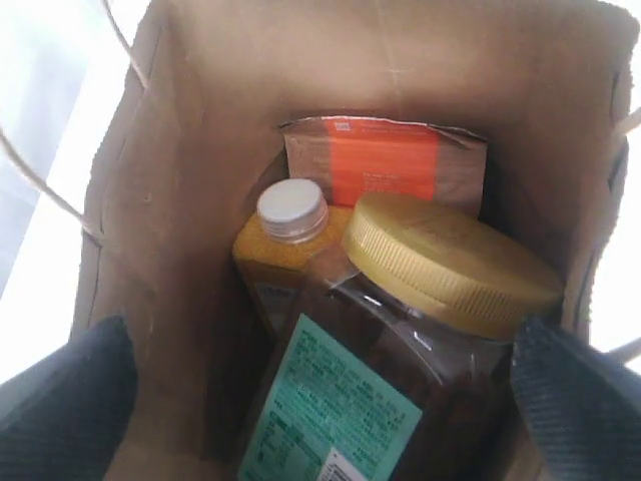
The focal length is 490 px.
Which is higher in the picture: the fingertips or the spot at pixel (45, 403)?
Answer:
the fingertips
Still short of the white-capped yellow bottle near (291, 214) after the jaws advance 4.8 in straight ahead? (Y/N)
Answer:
Y
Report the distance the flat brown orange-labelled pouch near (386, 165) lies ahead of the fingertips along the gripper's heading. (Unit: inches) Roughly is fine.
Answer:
8 in
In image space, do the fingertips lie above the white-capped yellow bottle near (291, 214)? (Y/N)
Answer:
N
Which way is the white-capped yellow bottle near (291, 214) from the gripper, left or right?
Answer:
left
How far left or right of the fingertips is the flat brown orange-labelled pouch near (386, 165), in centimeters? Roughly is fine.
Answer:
4 cm right
